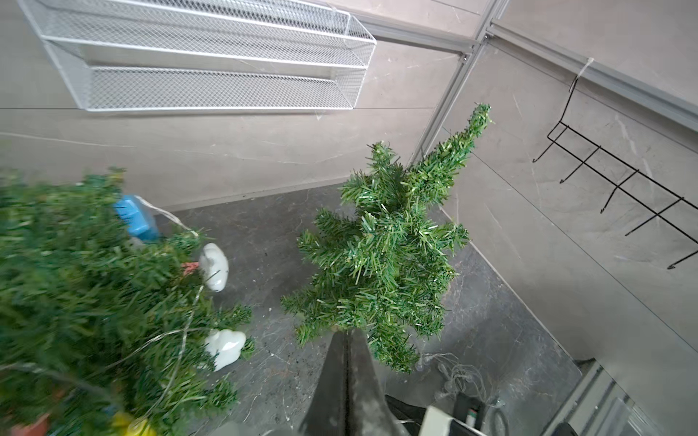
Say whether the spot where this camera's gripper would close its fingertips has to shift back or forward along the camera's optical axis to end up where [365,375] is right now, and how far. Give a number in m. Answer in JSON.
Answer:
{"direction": "back", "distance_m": 0.022}

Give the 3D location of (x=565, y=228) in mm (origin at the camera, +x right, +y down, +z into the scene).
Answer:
(547, 47, 615)

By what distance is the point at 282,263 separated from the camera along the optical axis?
0.562 m

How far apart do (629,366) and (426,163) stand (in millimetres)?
740

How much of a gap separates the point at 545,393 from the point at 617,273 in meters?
0.298

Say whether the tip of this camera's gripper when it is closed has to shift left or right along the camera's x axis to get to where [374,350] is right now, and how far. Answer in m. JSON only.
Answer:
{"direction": "right", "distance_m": 0.034}

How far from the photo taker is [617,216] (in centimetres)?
53.0

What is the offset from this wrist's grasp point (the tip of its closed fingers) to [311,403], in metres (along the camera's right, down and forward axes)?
(-0.010, -0.002, -0.031)

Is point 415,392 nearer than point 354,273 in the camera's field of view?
No

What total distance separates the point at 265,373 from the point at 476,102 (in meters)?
0.846

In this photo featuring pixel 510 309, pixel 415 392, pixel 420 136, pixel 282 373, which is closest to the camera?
pixel 282 373

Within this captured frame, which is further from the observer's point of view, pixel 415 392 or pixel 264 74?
pixel 264 74

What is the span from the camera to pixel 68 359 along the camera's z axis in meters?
0.179

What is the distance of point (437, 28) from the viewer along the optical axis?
2.029 feet

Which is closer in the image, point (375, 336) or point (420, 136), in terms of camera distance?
point (375, 336)

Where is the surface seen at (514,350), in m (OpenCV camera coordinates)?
(0.388, 0.311, 0.570)

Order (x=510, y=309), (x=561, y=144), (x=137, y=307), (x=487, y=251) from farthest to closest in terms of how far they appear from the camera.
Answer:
(x=487, y=251)
(x=510, y=309)
(x=561, y=144)
(x=137, y=307)

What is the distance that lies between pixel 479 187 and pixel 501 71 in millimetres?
312

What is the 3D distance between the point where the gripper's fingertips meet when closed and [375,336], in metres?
0.248

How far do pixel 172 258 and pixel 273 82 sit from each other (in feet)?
1.280

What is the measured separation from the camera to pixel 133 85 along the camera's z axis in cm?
38.0

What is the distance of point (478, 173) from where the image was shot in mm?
781

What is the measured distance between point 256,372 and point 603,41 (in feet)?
2.962

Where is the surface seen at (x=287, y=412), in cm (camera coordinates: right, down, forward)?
(-9.9, 31.1, 39.6)

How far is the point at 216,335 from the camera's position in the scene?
0.924 ft

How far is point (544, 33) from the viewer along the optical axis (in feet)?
1.890

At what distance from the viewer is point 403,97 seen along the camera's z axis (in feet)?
2.389
